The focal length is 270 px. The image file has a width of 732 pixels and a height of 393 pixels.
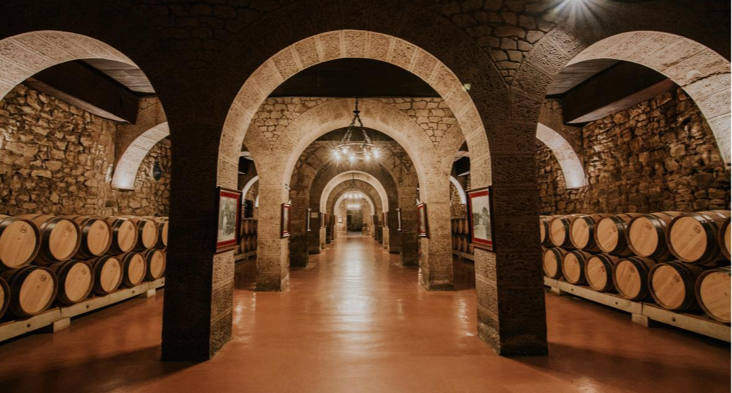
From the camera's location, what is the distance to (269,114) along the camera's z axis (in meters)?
5.74

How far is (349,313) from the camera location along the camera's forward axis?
396 centimetres

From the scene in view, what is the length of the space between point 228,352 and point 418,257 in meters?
6.61

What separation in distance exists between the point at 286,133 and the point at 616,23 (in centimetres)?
514

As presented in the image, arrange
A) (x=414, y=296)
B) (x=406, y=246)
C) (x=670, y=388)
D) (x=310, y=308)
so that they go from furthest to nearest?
(x=406, y=246) > (x=414, y=296) > (x=310, y=308) > (x=670, y=388)

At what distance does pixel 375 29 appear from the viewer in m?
2.97

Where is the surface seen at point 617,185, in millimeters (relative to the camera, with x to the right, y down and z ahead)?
(4945, -220, 5395)

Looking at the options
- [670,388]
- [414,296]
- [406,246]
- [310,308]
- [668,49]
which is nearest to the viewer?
[670,388]

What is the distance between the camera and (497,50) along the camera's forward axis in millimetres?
2934

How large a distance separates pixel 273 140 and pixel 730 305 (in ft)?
21.6

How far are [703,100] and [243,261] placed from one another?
1050cm

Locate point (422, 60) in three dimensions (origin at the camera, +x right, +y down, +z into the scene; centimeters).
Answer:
(66, -158, 319)

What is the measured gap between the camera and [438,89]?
347 centimetres

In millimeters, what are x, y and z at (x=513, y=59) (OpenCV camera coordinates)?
(1572, -1460, 2918)

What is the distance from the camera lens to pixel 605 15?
2.81 metres

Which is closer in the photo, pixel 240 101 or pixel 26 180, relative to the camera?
pixel 240 101

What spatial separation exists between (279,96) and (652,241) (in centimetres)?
626

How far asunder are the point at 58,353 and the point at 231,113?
9.78 ft

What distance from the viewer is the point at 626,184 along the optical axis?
522 centimetres

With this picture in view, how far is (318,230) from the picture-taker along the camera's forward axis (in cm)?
1134

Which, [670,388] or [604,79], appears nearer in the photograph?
[670,388]

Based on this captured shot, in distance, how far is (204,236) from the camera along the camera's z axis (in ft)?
8.98

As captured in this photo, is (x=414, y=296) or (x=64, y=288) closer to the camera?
(x=64, y=288)
